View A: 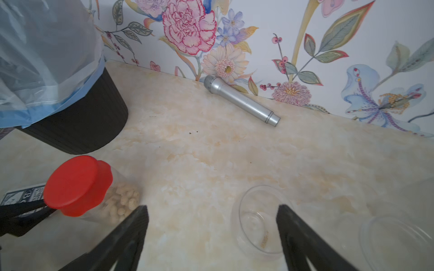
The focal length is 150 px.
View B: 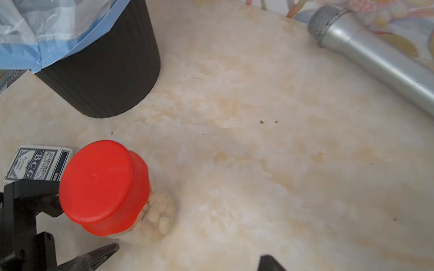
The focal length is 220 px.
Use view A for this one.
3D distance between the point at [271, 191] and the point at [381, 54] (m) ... 0.307
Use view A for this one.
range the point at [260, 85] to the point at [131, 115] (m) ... 0.371
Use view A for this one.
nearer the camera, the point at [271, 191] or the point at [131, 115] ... point at [271, 191]
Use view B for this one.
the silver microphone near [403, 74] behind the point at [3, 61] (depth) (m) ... 0.122
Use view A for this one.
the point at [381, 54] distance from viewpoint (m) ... 0.272
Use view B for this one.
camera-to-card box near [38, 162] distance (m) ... 0.296
